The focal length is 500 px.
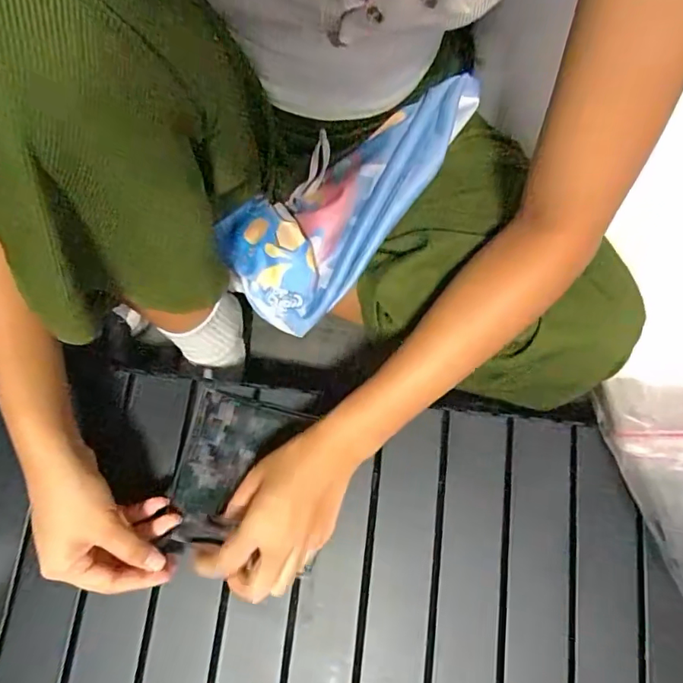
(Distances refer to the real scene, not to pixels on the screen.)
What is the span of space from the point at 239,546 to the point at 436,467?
18.8cm

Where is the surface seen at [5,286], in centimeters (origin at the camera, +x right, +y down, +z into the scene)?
(-23.5, -3.9, 34.9)

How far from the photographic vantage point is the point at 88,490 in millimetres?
350

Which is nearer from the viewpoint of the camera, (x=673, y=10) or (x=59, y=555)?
(x=673, y=10)

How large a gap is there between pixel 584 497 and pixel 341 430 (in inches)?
9.39

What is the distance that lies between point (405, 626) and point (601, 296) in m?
0.311

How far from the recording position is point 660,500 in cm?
41.6

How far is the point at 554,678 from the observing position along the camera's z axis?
0.402 meters

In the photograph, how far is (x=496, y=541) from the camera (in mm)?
436

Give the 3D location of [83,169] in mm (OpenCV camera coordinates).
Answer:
(-133, -89, 257)

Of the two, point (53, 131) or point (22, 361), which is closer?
point (53, 131)

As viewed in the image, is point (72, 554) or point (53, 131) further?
point (72, 554)

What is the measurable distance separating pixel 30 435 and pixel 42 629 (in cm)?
18.7

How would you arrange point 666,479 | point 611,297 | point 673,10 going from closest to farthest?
point 673,10 → point 611,297 → point 666,479

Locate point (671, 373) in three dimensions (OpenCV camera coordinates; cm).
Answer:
(33.3, 3.3, 50.3)

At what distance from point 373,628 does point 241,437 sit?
0.638 ft

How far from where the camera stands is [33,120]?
0.237 meters

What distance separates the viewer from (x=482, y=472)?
46.1cm

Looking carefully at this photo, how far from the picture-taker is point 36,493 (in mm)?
341

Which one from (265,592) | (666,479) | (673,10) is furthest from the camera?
(666,479)

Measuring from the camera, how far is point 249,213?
505 mm

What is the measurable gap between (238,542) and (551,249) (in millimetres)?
288

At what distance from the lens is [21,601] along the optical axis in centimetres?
41.5
